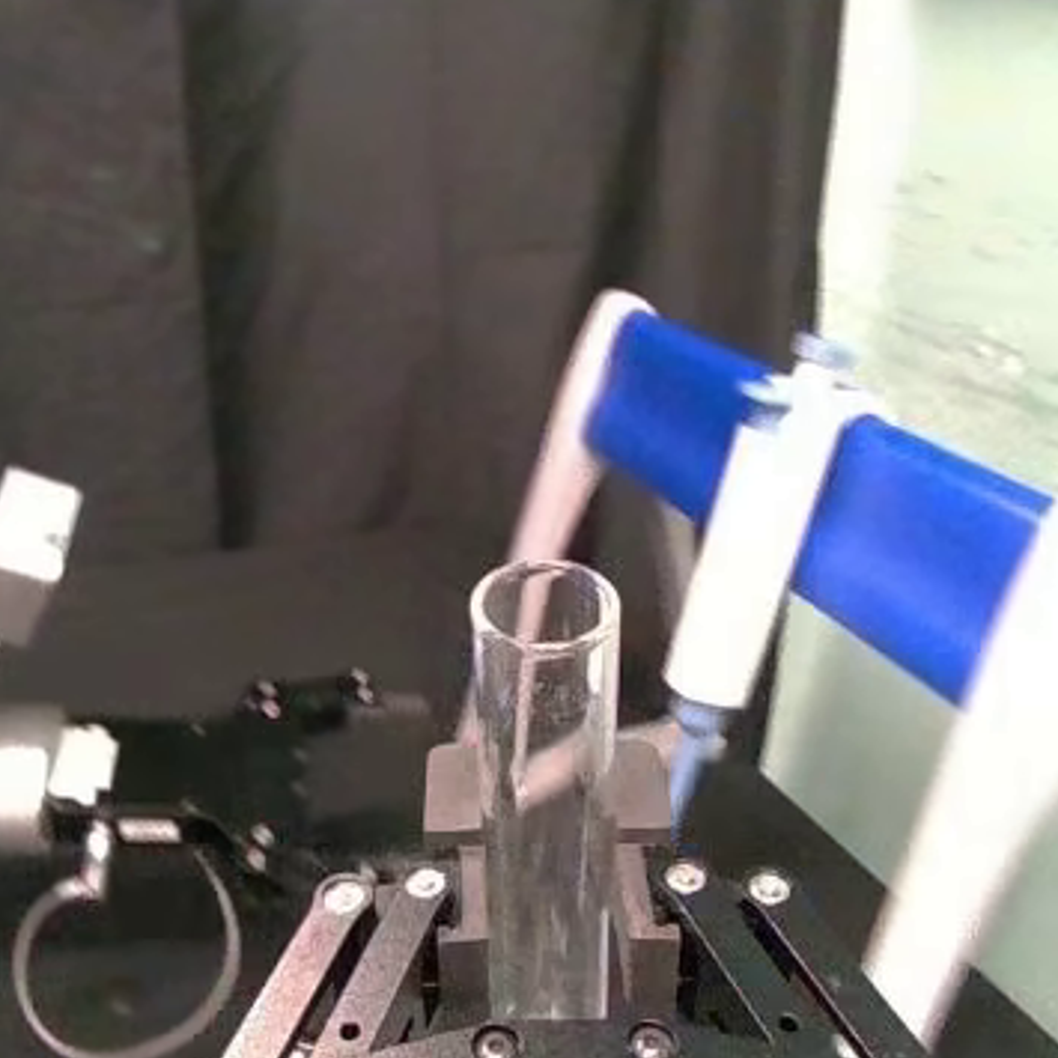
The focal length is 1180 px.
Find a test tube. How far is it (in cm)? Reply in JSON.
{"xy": [546, 621], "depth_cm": 14.0}
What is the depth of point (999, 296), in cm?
82.2
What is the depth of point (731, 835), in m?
0.618
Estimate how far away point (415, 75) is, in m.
0.833
